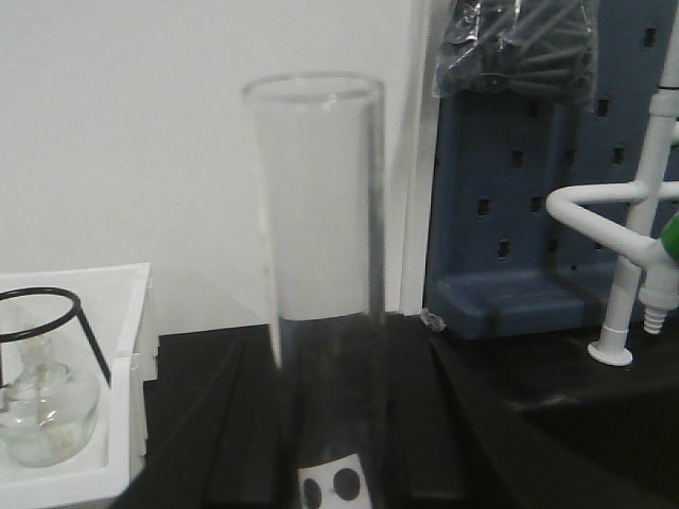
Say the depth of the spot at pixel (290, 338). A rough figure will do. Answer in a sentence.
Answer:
The range from the camera to the spot at pixel (290, 338) is 9 centimetres.
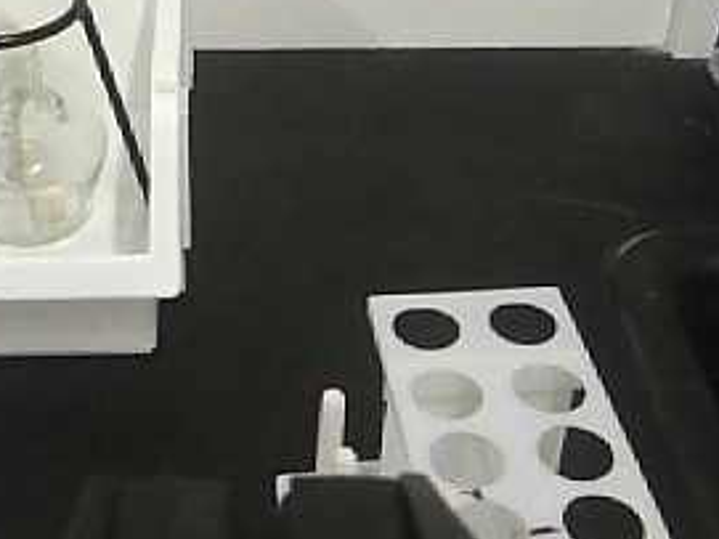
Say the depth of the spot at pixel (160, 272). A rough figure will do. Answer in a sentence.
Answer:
The range from the camera to the spot at pixel (160, 272) is 52 centimetres.
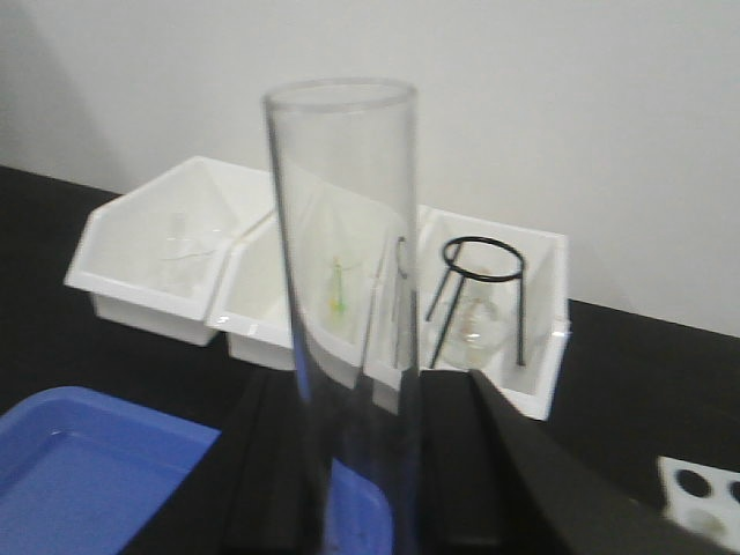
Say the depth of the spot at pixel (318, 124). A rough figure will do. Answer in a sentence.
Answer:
The range from the camera to the spot at pixel (318, 124) is 9 centimetres.
